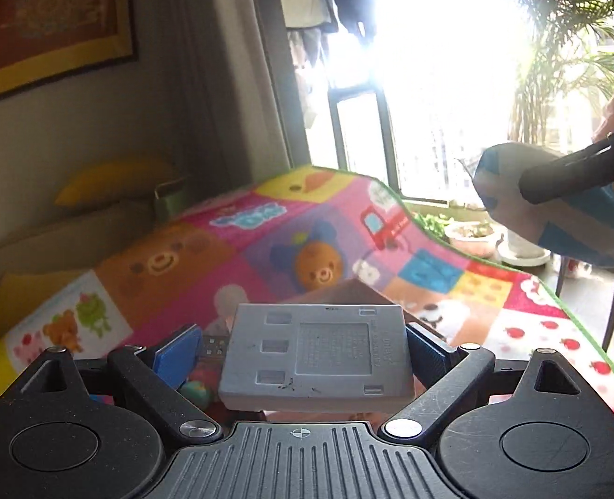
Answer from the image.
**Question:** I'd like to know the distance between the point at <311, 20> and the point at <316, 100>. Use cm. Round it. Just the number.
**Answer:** 176

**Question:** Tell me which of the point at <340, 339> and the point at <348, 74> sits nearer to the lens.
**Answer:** point at <340, 339>

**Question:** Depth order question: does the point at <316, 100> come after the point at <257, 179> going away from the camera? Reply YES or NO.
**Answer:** YES

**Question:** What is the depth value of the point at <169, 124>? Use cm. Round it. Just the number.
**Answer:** 118

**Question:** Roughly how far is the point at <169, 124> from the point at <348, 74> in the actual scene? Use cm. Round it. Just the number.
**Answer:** 207

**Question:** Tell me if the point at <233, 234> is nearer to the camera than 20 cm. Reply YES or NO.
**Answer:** NO

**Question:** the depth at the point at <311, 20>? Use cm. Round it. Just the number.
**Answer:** 159

